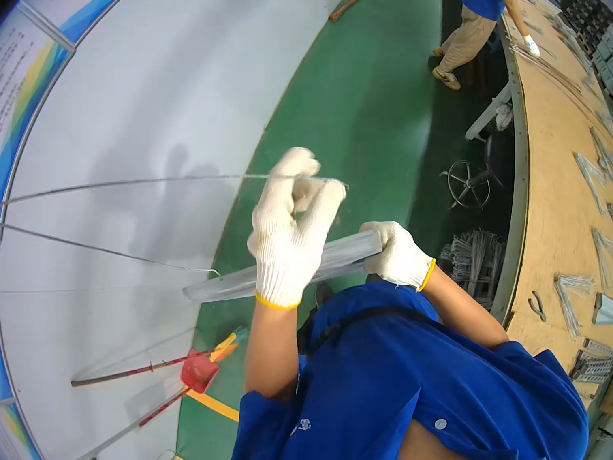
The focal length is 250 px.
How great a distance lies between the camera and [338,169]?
1387mm

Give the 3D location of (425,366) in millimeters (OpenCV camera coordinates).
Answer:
(137, 156, 233)

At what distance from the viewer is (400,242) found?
335 millimetres

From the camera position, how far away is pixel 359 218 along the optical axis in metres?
1.292

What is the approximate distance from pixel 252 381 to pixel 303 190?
10.14 inches

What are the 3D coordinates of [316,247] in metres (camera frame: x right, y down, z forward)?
(0.010, 0.017, 0.250)

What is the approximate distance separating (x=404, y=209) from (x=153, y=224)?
121.6cm

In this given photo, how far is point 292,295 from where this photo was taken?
0.255m

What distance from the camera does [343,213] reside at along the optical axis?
1.338 m

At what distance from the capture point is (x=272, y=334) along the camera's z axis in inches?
10.60

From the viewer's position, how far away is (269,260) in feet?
0.791

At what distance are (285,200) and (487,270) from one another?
1.219 meters

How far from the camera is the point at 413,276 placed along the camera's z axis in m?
0.330

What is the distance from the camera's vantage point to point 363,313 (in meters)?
0.437

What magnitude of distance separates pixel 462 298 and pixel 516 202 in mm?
661

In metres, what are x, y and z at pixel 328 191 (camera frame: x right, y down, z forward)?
(0.021, -0.037, 0.237)

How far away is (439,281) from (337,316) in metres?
0.221
